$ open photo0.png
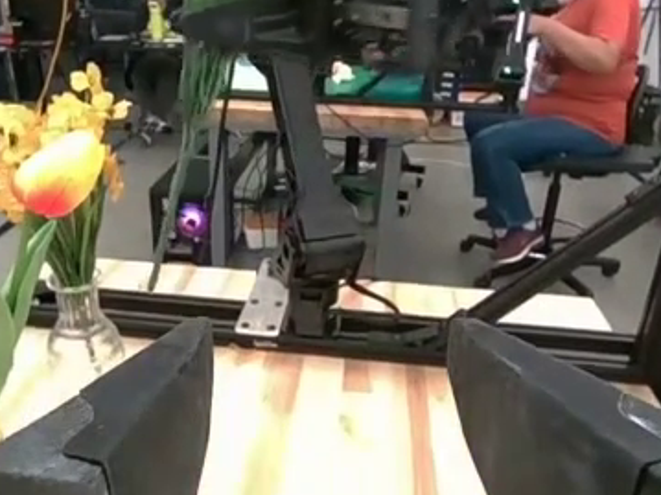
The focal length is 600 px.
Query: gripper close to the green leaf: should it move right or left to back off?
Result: right
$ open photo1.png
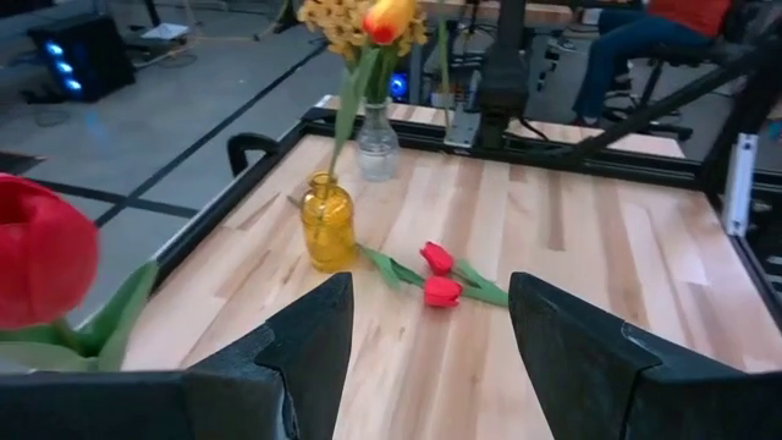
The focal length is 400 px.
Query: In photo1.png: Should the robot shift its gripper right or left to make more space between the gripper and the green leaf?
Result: right
